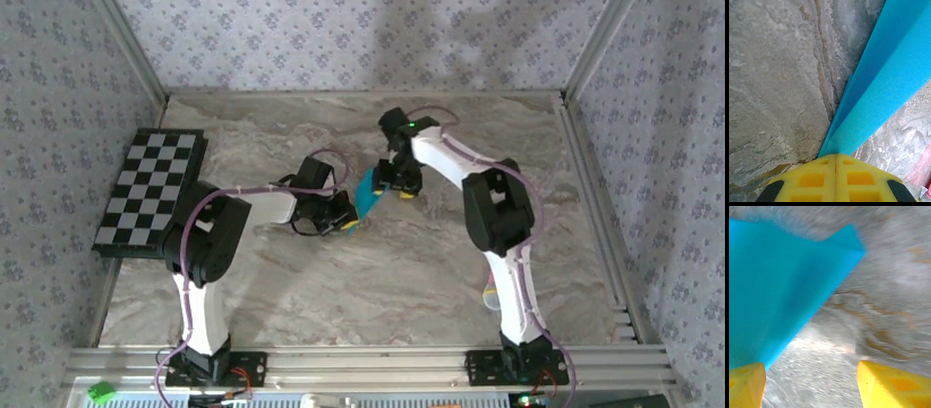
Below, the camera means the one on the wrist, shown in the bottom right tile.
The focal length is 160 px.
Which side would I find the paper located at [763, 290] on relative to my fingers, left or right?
Left.
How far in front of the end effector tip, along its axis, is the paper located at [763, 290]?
2.2 cm.
